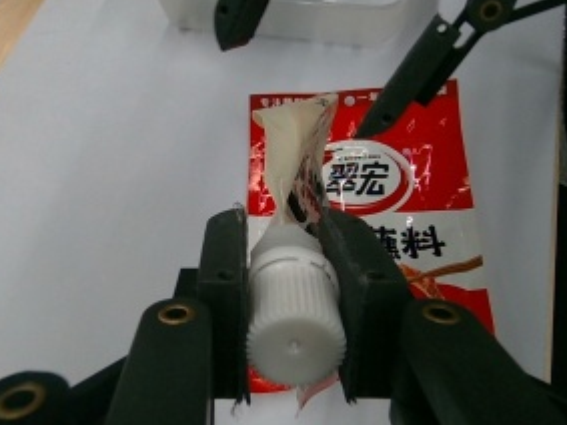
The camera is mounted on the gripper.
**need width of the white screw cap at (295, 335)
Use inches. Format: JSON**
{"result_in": 0.6}

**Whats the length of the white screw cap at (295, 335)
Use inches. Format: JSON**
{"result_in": 1.4}

